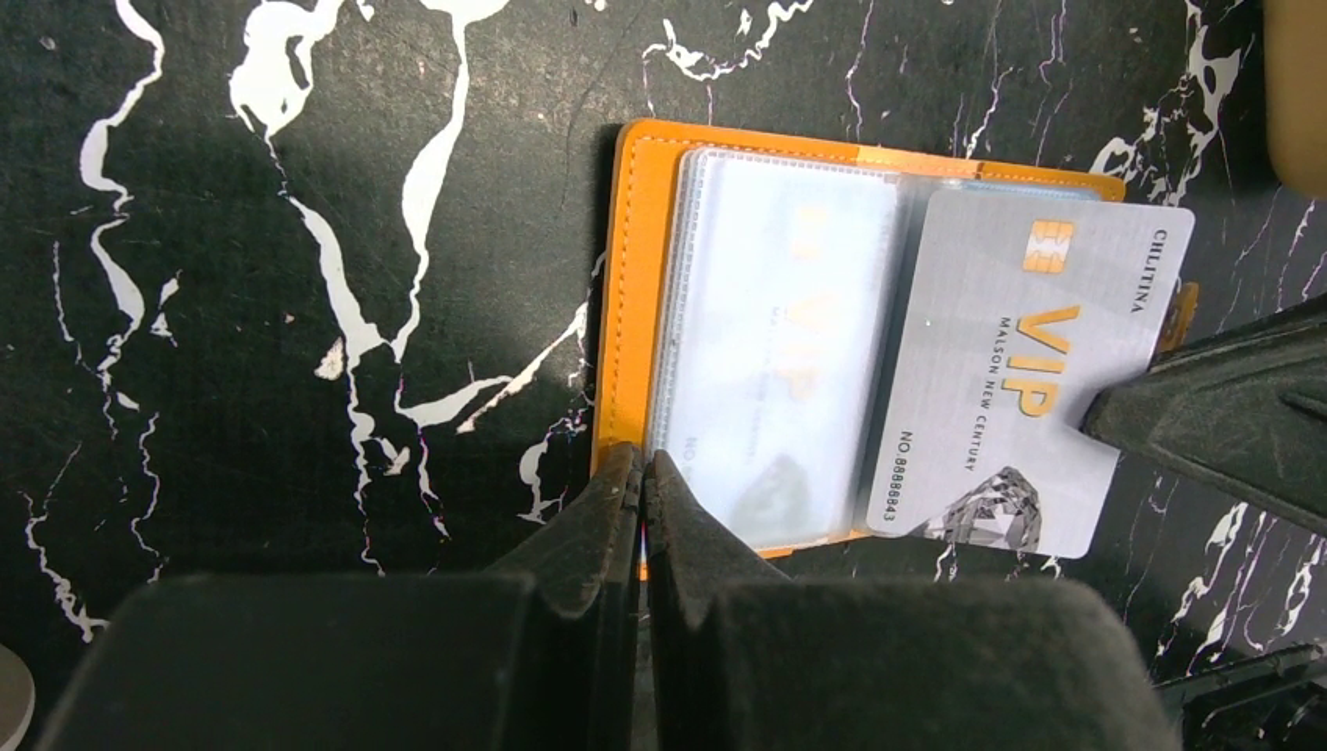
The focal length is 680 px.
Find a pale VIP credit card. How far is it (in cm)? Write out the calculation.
Pixel: (1042, 280)
Edge pixels: (993, 546), (1062, 201)
Size in pixels = √((1062 − 993)² + (546 − 201)²) = 352 px
Real size ≈ 8.3 cm
Depth = focal length × real size ÷ size in pixels = 680 × 8.3 ÷ 352 = 16.0 cm
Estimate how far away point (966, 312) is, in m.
0.154
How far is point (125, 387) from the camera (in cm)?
11.1
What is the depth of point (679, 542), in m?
0.091
